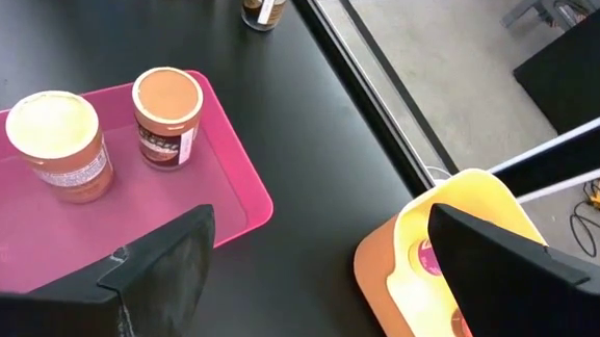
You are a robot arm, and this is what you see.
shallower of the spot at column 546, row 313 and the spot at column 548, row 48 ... The spot at column 546, row 313.
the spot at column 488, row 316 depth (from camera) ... 8.2 cm.
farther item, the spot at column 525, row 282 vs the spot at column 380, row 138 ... The spot at column 380, row 138.
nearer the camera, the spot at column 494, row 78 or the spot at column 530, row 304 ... The spot at column 530, row 304.
